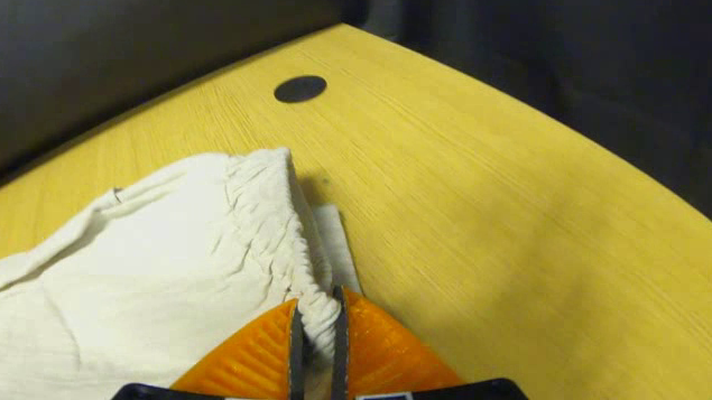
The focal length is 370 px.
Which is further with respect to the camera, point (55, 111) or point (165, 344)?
point (55, 111)

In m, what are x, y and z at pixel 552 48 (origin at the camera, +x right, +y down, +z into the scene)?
(0.332, -0.262, 0.477)

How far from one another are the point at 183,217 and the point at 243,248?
0.173 ft

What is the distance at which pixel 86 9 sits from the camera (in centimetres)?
24.2

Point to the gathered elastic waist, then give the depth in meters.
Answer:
(279, 234), 0.172 meters

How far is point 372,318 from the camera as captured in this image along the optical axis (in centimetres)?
12.6

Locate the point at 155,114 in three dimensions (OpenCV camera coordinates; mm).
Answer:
(-226, -104, 349)

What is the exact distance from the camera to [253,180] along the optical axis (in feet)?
0.629

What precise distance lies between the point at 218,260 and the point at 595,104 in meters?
0.615

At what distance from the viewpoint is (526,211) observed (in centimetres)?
21.5

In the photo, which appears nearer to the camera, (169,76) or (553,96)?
(169,76)

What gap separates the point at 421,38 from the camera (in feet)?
1.746

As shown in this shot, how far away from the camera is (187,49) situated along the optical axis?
1.163 ft

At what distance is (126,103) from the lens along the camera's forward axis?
357 mm

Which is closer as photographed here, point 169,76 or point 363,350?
point 363,350

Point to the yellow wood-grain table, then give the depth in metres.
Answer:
(549,217), 0.208 metres

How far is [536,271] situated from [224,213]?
183 mm

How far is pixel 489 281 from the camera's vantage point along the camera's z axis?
185 mm

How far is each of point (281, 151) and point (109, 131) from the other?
28.6 centimetres
